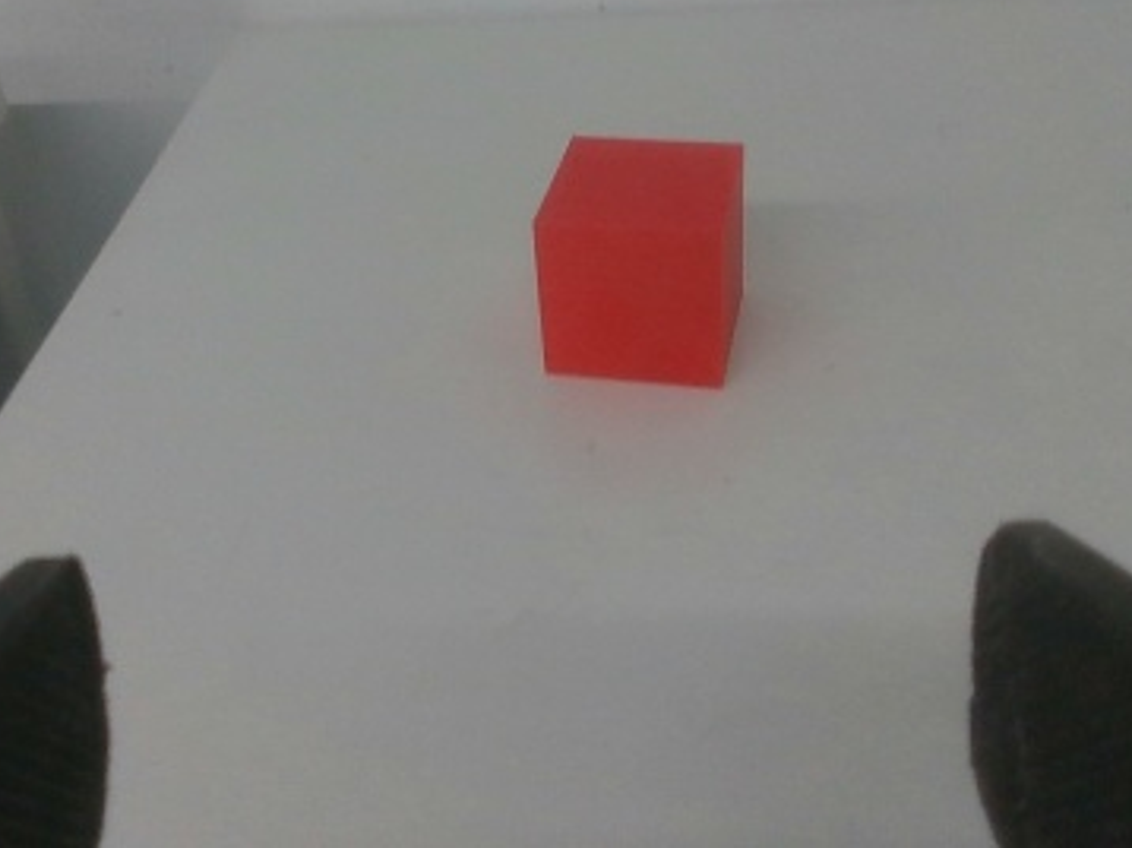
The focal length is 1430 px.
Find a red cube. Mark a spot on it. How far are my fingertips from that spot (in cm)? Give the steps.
Where the fingertips would meet: at (566, 629), depth: about 11.9 cm
Red cube: at (640, 261), depth: about 37.3 cm
Ahead = object depth - fingertip depth = 37.3 - 11.9 = 25.4 cm
Right of the fingertips: about 2.7 cm
Down from the fingertips: about -3.5 cm
Total distance = sqrt(ahead^2 + right^2 + down^2) = sqrt(25.4^2 + 2.7^2 + (-3.5)^2) = 25.8 cm
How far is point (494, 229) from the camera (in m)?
0.49
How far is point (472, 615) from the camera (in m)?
0.33
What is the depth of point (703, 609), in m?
0.33
